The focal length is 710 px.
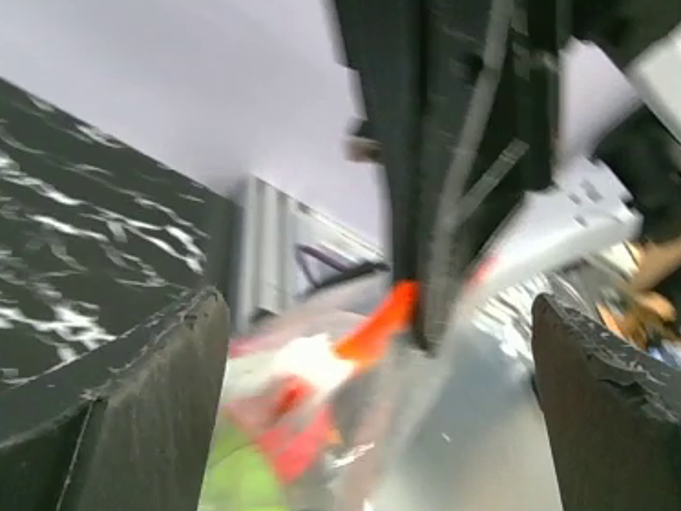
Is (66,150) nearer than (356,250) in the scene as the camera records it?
Yes

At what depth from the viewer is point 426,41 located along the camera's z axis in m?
0.20

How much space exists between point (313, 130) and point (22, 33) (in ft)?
0.98

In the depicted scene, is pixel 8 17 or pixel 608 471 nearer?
pixel 608 471

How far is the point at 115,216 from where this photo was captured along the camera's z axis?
636 mm

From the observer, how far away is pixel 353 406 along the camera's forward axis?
0.627 feet

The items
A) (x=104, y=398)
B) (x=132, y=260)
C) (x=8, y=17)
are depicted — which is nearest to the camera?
(x=104, y=398)

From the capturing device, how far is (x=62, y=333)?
521 mm

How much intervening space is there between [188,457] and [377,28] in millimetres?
132

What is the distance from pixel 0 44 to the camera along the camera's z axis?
2.265 ft

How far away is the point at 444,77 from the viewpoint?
19.9cm

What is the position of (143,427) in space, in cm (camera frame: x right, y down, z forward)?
(-2.7, 2.4, 10.1)

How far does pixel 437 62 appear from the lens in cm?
19.9

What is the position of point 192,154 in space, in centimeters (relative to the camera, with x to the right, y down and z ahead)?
(-16.2, -11.2, 79.3)

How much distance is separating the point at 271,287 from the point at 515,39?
0.52 metres

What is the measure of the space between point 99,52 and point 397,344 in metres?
0.61

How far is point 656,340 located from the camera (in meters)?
3.71

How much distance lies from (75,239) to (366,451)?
458 mm

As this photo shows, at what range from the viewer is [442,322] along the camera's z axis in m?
0.20

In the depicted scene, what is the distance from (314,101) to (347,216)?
0.17 metres

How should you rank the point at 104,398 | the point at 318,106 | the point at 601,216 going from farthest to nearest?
the point at 318,106 > the point at 601,216 > the point at 104,398

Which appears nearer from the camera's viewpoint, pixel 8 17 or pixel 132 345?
pixel 132 345

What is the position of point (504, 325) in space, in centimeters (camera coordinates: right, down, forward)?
(22.5, 9.6, 96.7)
